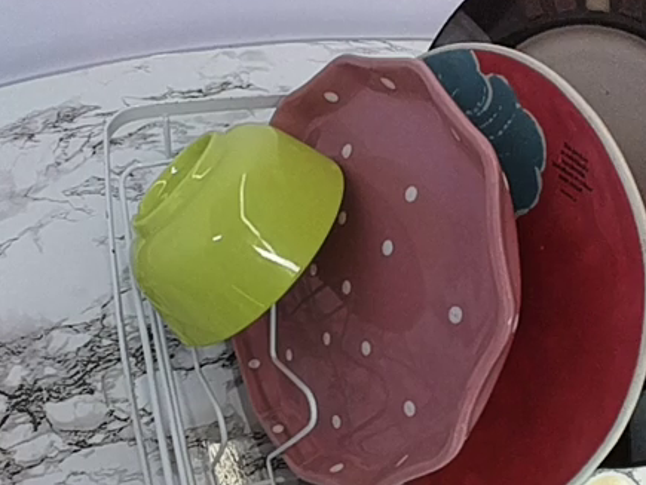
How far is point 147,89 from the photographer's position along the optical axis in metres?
0.428

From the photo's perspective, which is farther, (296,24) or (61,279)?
(296,24)

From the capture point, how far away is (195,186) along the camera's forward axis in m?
0.194

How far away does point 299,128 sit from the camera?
0.824 ft

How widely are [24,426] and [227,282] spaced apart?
0.176 metres

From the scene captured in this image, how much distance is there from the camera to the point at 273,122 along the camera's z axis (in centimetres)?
25.7

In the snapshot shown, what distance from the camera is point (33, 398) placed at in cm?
25.8

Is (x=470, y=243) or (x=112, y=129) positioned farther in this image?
(x=112, y=129)

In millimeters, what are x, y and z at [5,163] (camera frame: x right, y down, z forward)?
(-258, -71, 351)

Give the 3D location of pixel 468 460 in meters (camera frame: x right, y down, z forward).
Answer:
(0.063, 0.091, 0.193)

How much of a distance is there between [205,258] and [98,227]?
0.611ft

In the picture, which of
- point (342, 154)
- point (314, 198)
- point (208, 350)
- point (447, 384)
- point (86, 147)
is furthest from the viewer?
point (86, 147)

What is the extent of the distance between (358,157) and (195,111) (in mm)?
245

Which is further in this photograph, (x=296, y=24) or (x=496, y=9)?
(x=296, y=24)

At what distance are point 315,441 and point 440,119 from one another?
15.5 cm

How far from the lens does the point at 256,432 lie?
10.99 inches

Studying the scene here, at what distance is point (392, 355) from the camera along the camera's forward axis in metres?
0.200

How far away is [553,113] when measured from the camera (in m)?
0.162

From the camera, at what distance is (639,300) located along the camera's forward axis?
0.423ft

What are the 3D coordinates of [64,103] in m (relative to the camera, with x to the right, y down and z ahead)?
(-0.230, -0.131, 0.400)

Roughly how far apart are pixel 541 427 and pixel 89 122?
1.313ft

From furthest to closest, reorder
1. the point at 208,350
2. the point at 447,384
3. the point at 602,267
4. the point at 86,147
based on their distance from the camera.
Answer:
the point at 86,147
the point at 208,350
the point at 447,384
the point at 602,267

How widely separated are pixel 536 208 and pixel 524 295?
0.034 m
